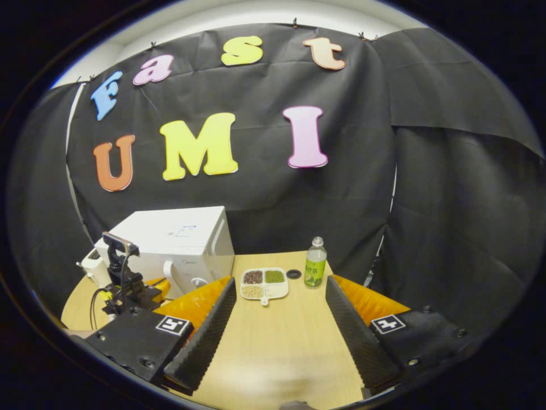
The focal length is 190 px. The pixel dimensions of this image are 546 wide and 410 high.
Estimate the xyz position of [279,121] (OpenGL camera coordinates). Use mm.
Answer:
(26, 396, -690)

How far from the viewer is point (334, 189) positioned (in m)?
0.768

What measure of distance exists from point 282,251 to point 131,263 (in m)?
0.667

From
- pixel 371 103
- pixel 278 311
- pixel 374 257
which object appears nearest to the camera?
pixel 278 311

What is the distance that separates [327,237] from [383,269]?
41.2 cm

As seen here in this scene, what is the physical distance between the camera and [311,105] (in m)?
0.658

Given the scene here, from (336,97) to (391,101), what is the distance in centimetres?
30.3

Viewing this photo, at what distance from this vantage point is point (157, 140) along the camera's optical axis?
683 millimetres

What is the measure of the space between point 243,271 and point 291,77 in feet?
3.085

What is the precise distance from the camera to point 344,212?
802mm

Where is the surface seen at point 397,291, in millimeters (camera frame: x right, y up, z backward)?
(619, -486, -651)

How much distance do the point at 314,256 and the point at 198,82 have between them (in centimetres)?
93.8

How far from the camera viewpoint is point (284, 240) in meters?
0.843

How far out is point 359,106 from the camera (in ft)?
2.114

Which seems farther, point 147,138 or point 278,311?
point 147,138

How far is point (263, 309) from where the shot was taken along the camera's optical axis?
45.4 centimetres

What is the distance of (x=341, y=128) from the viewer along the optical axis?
2.249ft

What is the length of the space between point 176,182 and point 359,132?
0.869 meters

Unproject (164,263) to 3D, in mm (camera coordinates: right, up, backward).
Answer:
(-277, -167, -380)

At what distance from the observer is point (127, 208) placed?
715mm

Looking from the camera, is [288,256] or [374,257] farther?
[374,257]

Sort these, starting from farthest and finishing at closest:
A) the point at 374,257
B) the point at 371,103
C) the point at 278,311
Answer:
1. the point at 374,257
2. the point at 371,103
3. the point at 278,311

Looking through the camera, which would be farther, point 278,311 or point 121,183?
point 121,183
